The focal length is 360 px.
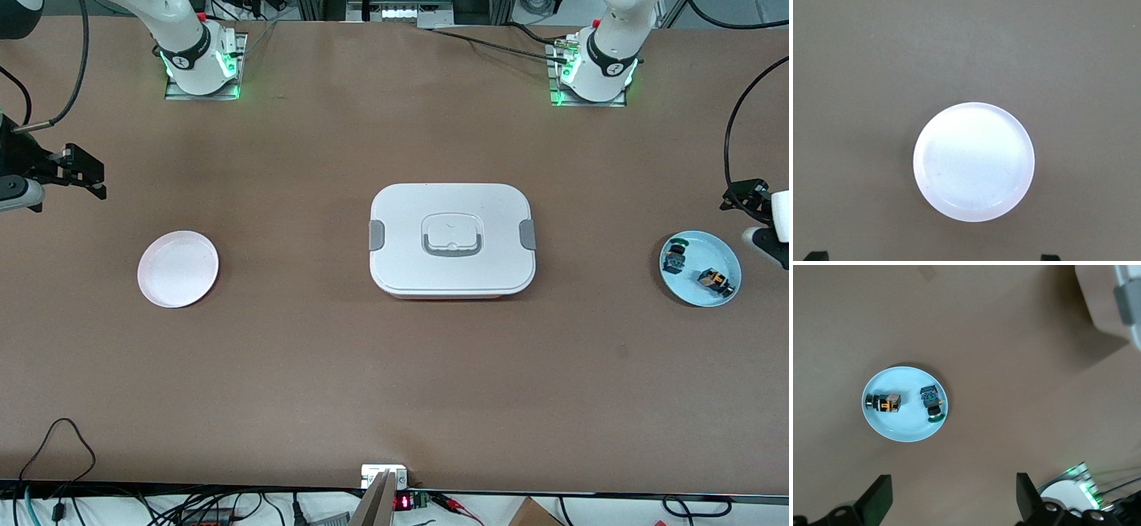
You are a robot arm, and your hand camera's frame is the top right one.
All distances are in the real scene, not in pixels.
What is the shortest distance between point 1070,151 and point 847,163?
35.1cm

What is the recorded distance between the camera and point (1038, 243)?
57.7 centimetres

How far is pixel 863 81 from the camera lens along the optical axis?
552 mm

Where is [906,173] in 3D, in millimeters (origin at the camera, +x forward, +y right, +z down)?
(567, -96, 67)

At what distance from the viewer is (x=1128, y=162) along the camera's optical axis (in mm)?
565

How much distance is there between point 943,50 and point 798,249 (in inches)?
15.68

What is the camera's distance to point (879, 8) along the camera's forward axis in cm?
54.1

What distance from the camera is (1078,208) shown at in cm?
57.2

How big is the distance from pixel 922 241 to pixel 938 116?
0.204 meters

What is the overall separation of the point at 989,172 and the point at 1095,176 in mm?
167

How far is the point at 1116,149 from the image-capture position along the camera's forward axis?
56.2 centimetres

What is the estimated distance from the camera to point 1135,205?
571mm

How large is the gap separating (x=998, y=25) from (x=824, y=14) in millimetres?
264

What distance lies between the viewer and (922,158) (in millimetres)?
555

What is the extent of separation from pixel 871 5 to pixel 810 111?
18.9 centimetres

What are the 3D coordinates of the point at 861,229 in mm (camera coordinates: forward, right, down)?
(575, -171, 159)

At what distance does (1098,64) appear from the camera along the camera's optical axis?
0.550 m

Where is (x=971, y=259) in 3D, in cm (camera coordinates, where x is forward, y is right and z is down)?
(58.0, 0.7, 20.9)
